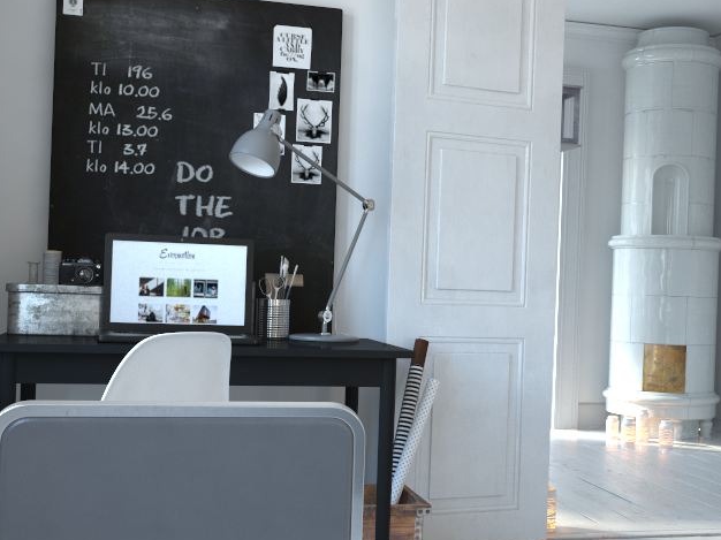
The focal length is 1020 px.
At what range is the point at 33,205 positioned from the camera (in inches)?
136

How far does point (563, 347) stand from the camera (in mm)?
6996

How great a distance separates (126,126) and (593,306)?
4.44 metres

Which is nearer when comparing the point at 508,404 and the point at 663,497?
the point at 508,404

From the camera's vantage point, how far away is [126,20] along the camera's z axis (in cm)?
346

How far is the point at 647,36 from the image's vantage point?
6.84 m

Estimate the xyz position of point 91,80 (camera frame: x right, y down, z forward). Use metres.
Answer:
(-0.88, -0.63, 3.43)

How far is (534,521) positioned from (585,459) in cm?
210

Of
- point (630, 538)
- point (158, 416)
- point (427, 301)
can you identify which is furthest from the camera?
point (630, 538)

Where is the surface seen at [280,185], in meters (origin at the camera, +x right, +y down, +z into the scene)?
(-0.27, -0.29, 3.55)

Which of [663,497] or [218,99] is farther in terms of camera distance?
[663,497]

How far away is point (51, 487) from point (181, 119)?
246 cm

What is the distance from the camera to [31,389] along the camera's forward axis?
3.23 metres

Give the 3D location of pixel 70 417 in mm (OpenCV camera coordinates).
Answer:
(-320, 164, 1147)

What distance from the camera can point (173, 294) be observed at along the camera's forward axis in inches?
124

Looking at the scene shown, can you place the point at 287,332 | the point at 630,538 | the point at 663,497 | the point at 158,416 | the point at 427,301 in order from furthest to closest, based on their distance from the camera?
the point at 663,497, the point at 630,538, the point at 427,301, the point at 287,332, the point at 158,416

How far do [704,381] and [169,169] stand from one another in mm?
4399

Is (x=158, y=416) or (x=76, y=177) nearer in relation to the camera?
(x=158, y=416)

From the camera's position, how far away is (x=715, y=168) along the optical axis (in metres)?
7.30

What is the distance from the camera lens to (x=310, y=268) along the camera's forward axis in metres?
3.57

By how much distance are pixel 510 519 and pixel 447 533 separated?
256mm

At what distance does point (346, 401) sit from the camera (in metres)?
3.44

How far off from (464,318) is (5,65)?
5.77ft
